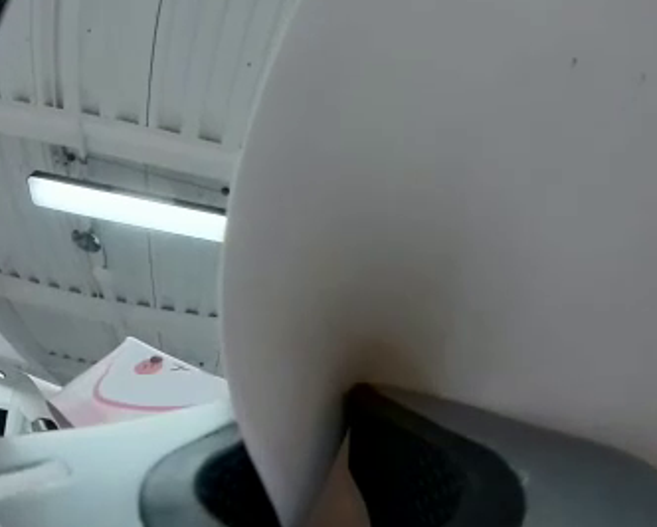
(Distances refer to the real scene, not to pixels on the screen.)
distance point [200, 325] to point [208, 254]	1.12 m
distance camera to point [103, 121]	1.32 m
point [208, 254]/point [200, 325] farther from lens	point [200, 325]
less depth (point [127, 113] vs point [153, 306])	point [127, 113]
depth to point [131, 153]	1.37 m
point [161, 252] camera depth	2.16 m
